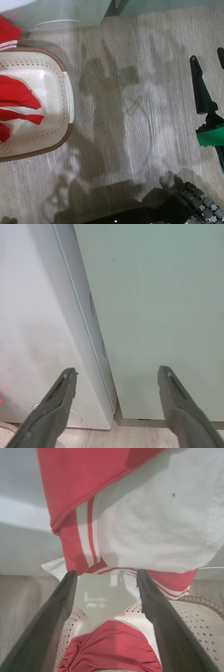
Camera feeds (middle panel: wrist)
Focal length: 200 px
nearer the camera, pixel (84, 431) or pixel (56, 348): pixel (56, 348)
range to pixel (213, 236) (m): 0.169
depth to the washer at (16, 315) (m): 0.255
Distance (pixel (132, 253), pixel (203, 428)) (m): 0.163
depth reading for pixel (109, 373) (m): 0.361
